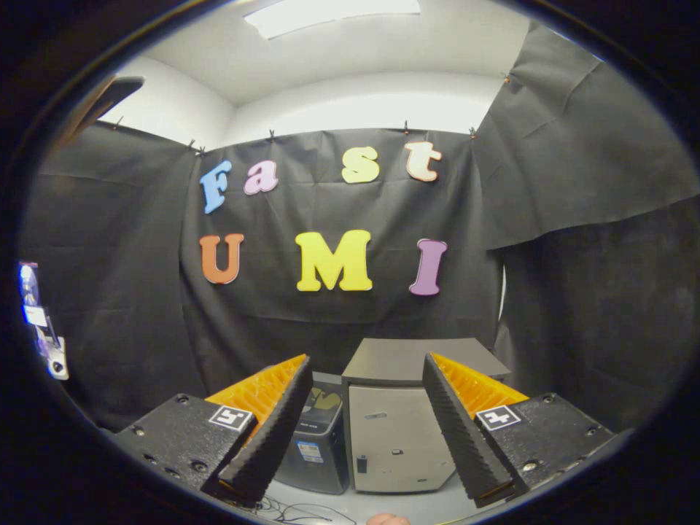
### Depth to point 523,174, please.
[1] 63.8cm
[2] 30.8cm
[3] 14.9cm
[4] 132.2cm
1

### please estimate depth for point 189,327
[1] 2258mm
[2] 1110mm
2

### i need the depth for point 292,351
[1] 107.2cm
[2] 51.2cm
1

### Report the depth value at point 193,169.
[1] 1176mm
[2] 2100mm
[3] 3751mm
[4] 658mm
1

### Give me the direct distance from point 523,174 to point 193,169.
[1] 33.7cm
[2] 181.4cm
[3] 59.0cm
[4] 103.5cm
2

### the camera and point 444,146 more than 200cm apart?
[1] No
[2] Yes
1

